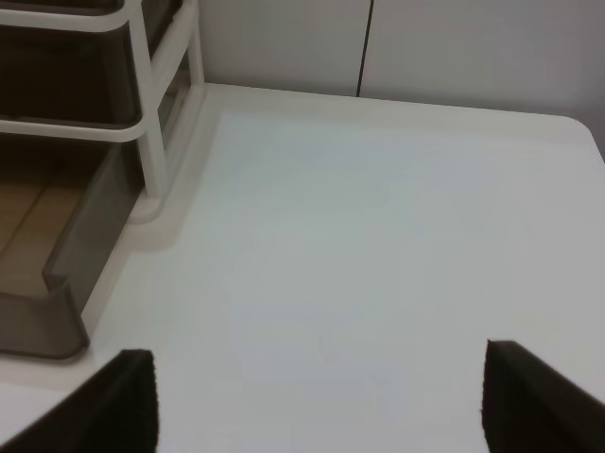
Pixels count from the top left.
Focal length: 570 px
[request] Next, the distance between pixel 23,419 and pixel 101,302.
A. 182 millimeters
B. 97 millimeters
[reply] B
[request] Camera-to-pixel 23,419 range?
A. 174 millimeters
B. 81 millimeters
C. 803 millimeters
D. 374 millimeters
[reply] D
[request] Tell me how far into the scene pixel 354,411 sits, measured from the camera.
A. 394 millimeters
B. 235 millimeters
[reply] A
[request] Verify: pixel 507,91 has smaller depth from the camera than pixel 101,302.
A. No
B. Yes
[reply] A
